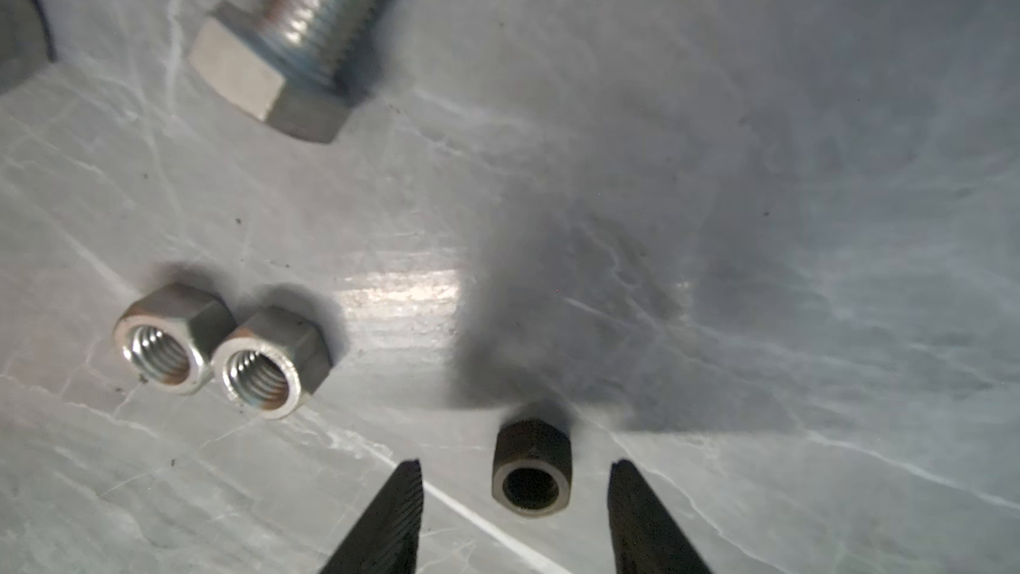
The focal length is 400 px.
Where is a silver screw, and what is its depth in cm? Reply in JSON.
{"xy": [272, 57], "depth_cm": 6.3}
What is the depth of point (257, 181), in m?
0.10
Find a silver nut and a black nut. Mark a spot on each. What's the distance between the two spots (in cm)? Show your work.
Silver nut: at (169, 332), depth ≈ 9.7 cm
Black nut: at (534, 448), depth ≈ 10.1 cm
Offset across the image ≈ 9.4 cm
Depth offset = 10.1 − 9.7 = 0.4 cm
Straight-line distance = √(offset across the image² + depth offset²) = √(9.4² + 0.4²) = 9.4 cm
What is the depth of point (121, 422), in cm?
12.9
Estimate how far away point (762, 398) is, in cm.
10.1
